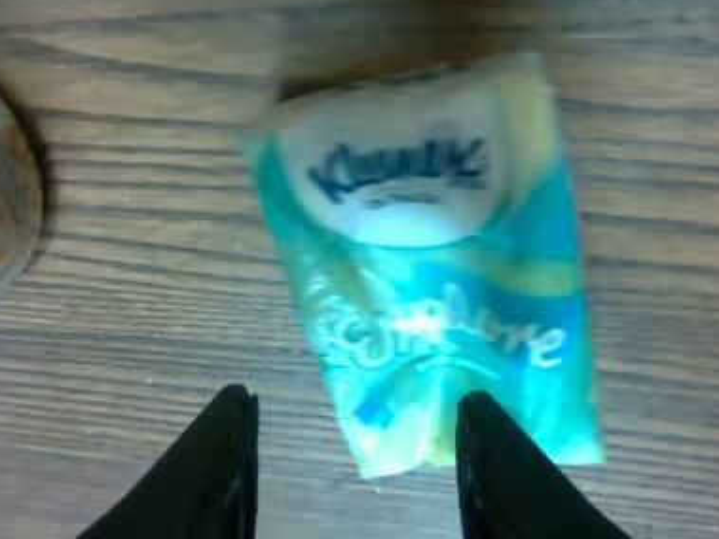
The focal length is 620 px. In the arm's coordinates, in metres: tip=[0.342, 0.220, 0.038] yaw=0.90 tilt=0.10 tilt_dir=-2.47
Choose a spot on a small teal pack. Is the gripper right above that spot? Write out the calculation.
Small teal pack: at (410, 166)
Where the gripper would land: (381, 355)
Error right in the picture ≈ 0.005 m
Error up in the picture ≈ 0.036 m
Picture right, in the arm's axes = (cos(yaw), sin(yaw)) = (cos(0.90), sin(0.90)) = (0.622, 0.783)
Picture up, in the arm's axes = (-sin(yaw), cos(yaw)) = (-0.783, 0.622)
Move = error right * picture right + error up * picture up = 0.005 * (0.622, 0.783) + 0.036 * (-0.783, 0.622) = (-0.025, 0.026) m
Goal = tip + move = (0.342, 0.220) + (-0.025, 0.026) = (0.317, 0.246) m
Length of the move = sqrt((-0.025)^2 + 0.026^2) = 0.036 m
Lined up (within 0.02 m)? 0.036 >= 0.02, so no
